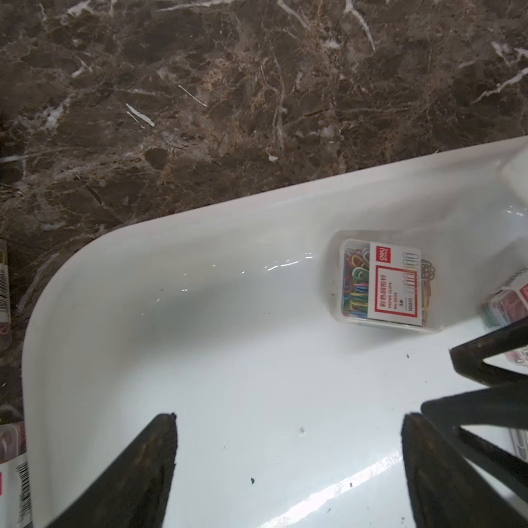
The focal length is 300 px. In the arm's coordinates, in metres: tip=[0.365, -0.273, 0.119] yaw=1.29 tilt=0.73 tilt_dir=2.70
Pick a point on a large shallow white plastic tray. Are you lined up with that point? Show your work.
Large shallow white plastic tray: at (183, 320)
Spot straight below the gripper: (265, 386)
Offset right in the picture ≈ -0.055 m
Offset up in the picture ≈ 0.039 m
Picture right, in the arm's axes = (cos(yaw), sin(yaw)) = (cos(1.29), sin(1.29)) = (0.277, 0.961)
Picture up, in the arm's axes = (-sin(yaw), cos(yaw)) = (-0.961, 0.277)
Move = offset right × picture right + offset up × picture up = -0.055 × (0.277, 0.961) + 0.039 × (-0.961, 0.277) = (-0.053, -0.042) m
Target = tip + move = (0.365, -0.273) + (-0.053, -0.042) = (0.312, -0.315) m
Length of the move = √((-0.053)² + (-0.042)²) = 0.068 m
Lined up (within 0.02 m)? 0.068 ≥ 0.02, so no
